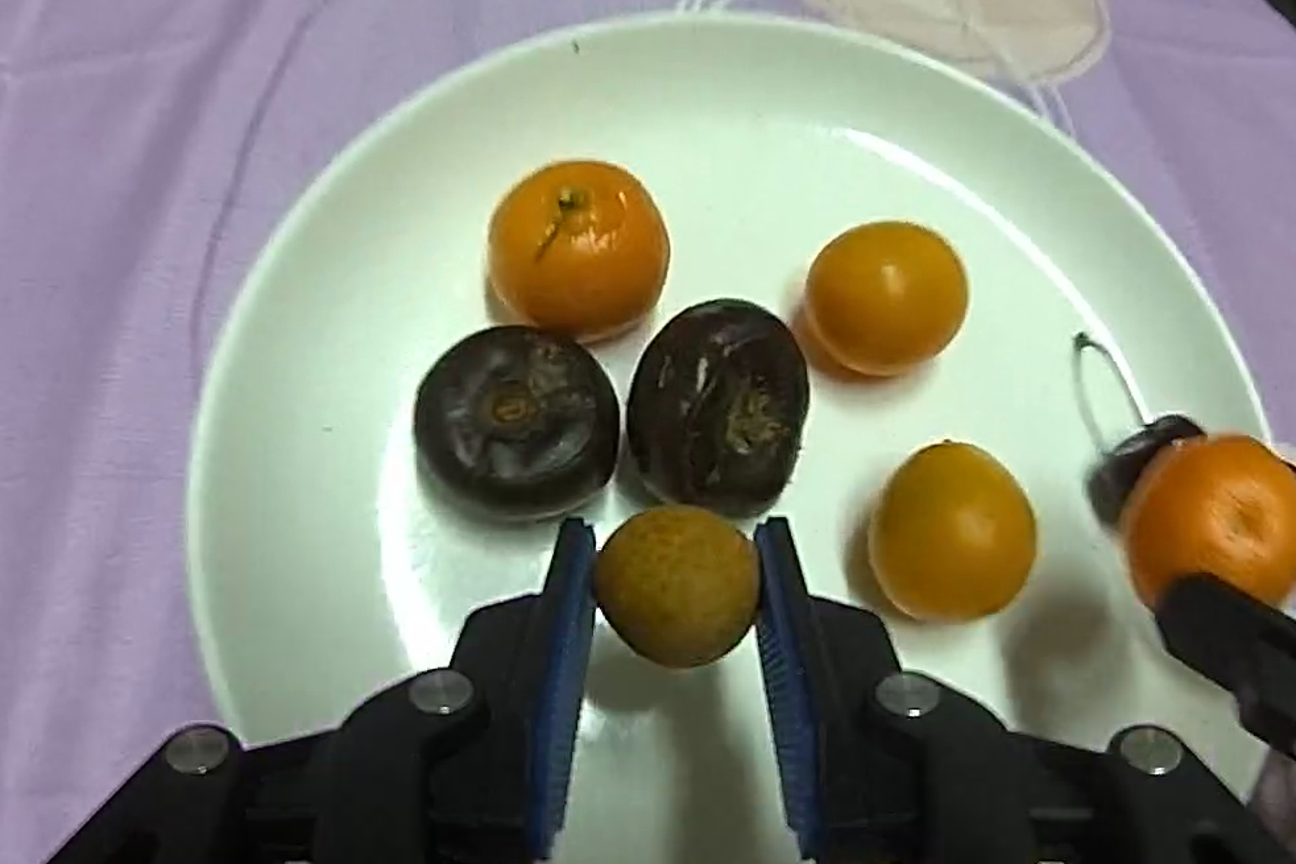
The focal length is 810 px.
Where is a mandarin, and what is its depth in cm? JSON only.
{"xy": [579, 249], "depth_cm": 16.4}
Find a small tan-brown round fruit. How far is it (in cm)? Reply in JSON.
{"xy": [678, 586], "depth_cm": 10.5}
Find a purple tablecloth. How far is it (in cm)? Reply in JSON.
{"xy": [12, 236], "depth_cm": 18.5}
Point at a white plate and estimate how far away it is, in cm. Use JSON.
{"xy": [355, 236], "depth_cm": 17.1}
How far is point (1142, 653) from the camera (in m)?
0.167
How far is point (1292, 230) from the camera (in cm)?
26.1
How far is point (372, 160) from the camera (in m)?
0.174
